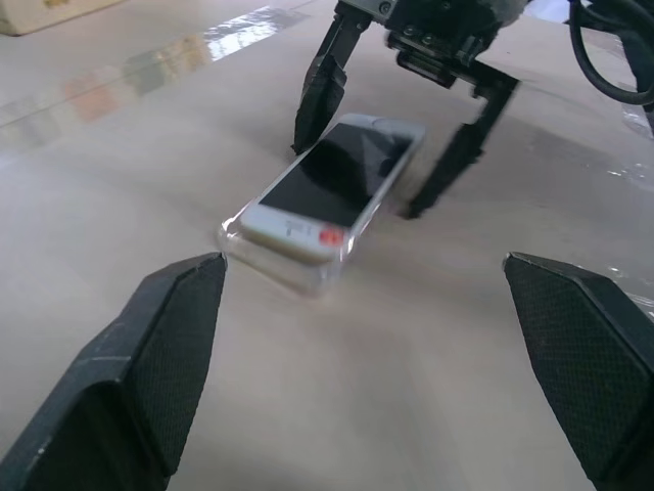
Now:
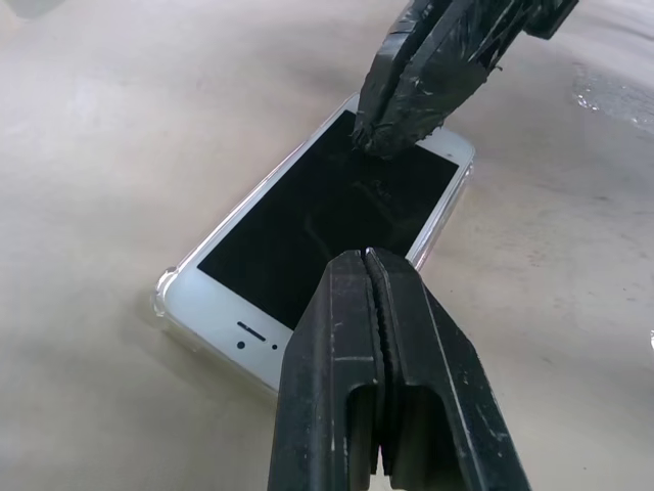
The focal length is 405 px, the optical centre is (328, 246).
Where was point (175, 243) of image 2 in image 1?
[222, 202]
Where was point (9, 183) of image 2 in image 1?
[129, 166]
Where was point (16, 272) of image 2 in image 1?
[130, 208]
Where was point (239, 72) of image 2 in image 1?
[272, 118]
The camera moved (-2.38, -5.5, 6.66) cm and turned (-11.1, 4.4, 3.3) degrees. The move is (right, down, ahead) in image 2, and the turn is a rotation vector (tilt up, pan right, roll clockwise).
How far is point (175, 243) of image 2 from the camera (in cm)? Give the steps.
Match in image 1: (222, 202)
Lens distortion: small
With the camera's turn undone = (222, 202) rotated by (11.1, -4.4, -3.3) degrees = (178, 125)
Parallax in y = 125 - 243 = -118 px
Pixels from centre = 125 - 246 = -121 px
Depth = (focal length * move down - pixels from centre * move ahead) / parallax = (405 * (-5.5) - (-121) * 6.66) / (-118) = (-2227.5 - (-805.86)) / (-118) = -1421.64 / (-118) = 12.0 cm
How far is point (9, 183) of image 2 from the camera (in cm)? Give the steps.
Match in image 1: (129, 166)
Lens distortion: too large to triangulate
Depth by eye ~ 12.6 cm
